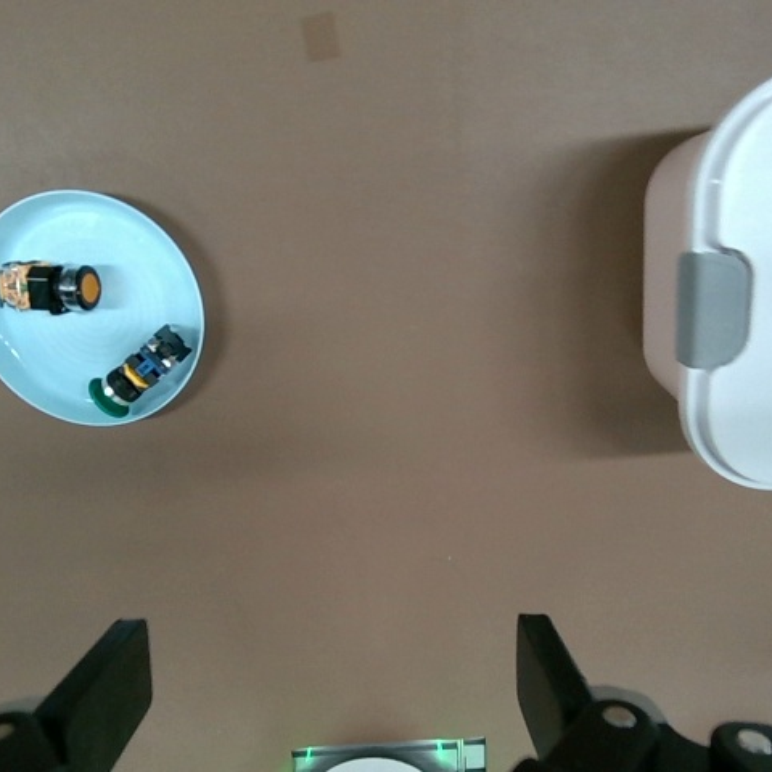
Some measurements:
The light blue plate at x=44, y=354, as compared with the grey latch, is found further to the left in the image.
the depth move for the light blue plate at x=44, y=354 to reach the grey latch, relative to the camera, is closer
